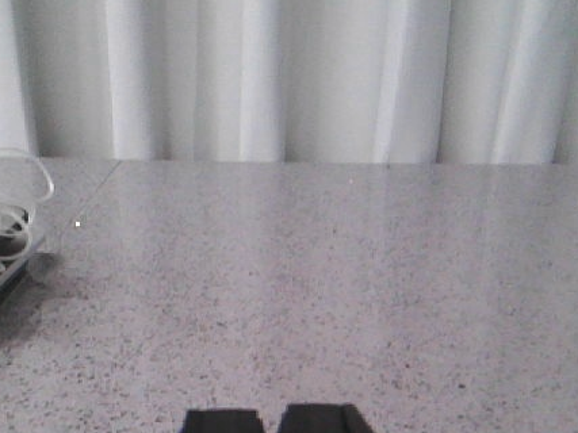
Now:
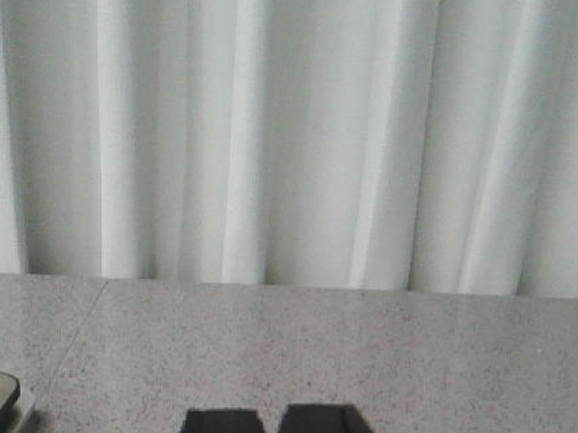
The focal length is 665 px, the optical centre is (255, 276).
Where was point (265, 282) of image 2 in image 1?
[285, 158]
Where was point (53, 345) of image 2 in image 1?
[65, 207]
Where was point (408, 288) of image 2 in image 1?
[436, 159]
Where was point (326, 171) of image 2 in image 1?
[347, 34]
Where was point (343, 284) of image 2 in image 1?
[367, 158]
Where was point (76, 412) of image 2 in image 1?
[89, 253]
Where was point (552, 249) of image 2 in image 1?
out of view
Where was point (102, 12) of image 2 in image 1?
out of view
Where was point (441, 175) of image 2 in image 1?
[471, 32]
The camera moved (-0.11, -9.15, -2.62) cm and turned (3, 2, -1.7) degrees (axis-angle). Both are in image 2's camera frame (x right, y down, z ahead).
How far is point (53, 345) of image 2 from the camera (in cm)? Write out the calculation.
In image 1: (65, 207)
Lens distortion: small
With the camera's turn undone = (65, 207) rotated by (-3, -2, 1.7) degrees = (42, 236)
Shift in y = 236 - 345 = -109 px
Pixels from centre = 236 - 276 = -40 px
Depth = (focal length · move down - pixels from centre · move ahead) / shift = (665 · (-9.15) - (-40) · (-2.62)) / (-109) = (-6084.75 - 104.8) / (-109) = -6189.55 / (-109) = 56.8 cm
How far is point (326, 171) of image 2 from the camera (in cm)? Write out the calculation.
In image 1: (347, 34)
Lens distortion: small
With the camera's turn undone = (347, 34) rotated by (-3, -2, 1.7) degrees = (329, 76)
Shift in y = 76 - 171 = -95 px
Pixels from centre = 76 - 276 = -200 px
Depth = (focal length · move down - pixels from centre · move ahead) / shift = (665 · (-9.15) - (-200) · (-2.62)) / (-95) = (-6084.75 - 524) / (-95) = -6608.75 / (-95) = 69.6 cm
